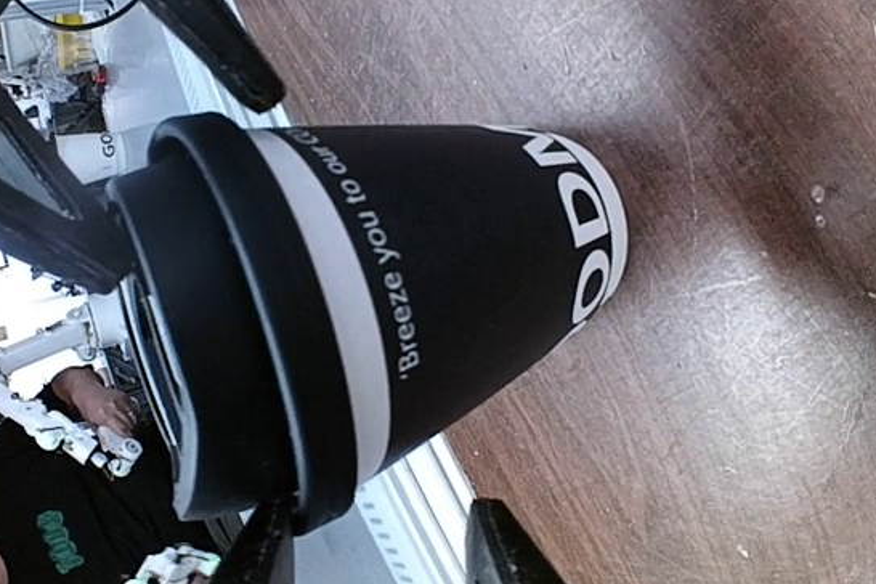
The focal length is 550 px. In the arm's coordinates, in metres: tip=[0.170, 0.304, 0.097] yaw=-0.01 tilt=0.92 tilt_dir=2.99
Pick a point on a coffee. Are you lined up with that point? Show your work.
Coffee: pixel (438, 289)
Spot straight below the gripper: (640, 360)
Error right in the picture ≈ -0.003 m
Error up in the picture ≈ 0.044 m
Picture right, in the arm's axes = (cos(yaw), sin(yaw)) = (cos(-0.01), sin(-0.01)) = (1.000, -0.010)
Picture up, in the arm's axes = (-sin(yaw), cos(yaw)) = (0.010, 1.000)
Move = error right × picture right + error up × picture up = -0.003 × (1.000, -0.010) + 0.044 × (0.010, 1.000) = (-0.003, 0.044) m
New position = tip + move = (0.170, 0.304) + (-0.003, 0.044) = (0.167, 0.348) m
Distance to move = √((-0.003)² + 0.044²) = 0.044 m
Lined up (within 0.02 m)? 0.044 ≥ 0.02, so no
